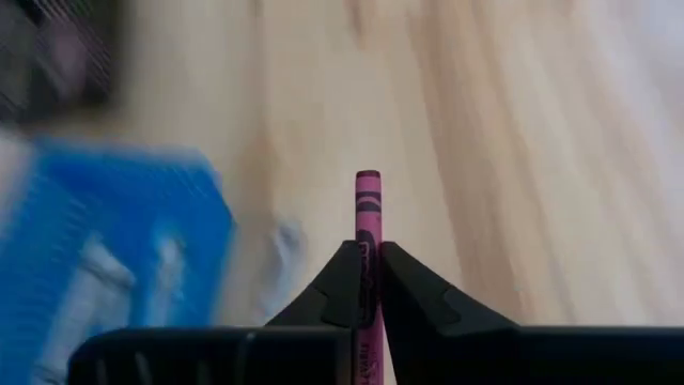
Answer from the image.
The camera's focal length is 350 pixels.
In the left-right direction, the magenta crayon at (367,214) is displaced from the claw by 0.002 metres left.
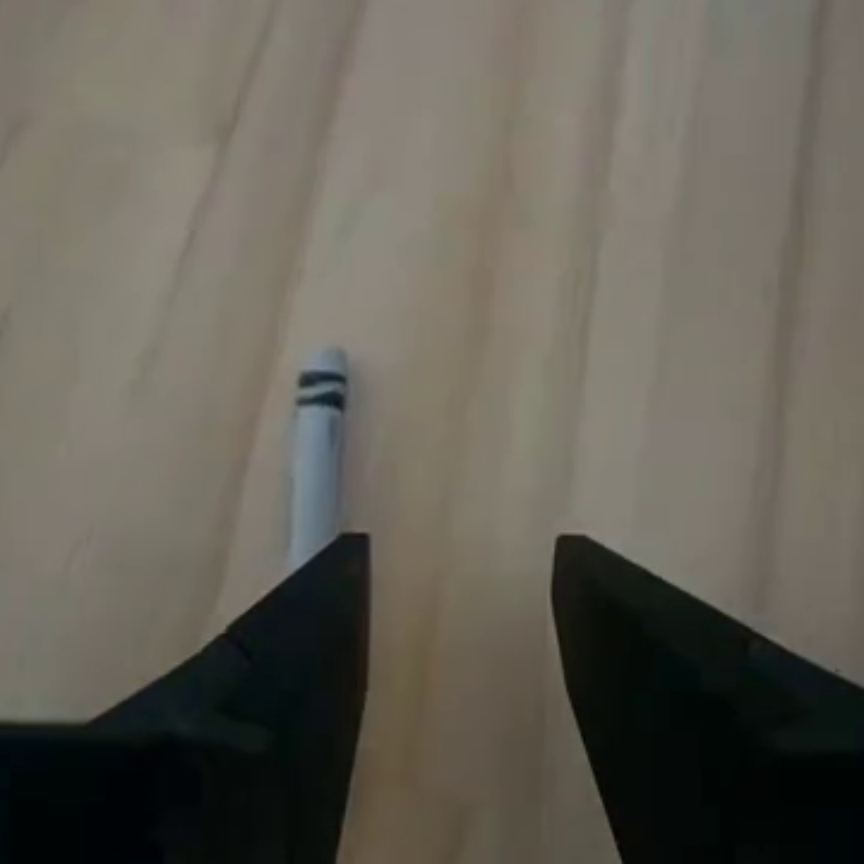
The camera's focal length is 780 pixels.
In the left-right direction, the grey crayon at (318,457) is displaced from the claw by 0.025 metres left.
